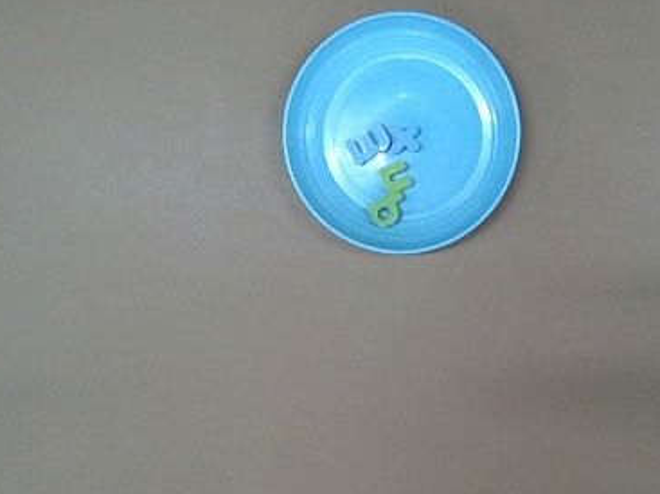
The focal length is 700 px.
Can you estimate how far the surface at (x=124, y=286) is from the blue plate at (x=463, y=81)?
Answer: approximately 35.1cm
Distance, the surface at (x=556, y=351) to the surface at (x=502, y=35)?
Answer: approximately 27.8cm
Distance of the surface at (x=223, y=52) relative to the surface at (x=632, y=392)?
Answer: approximately 46.8cm
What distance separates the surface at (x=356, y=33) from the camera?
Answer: approximately 59.6cm
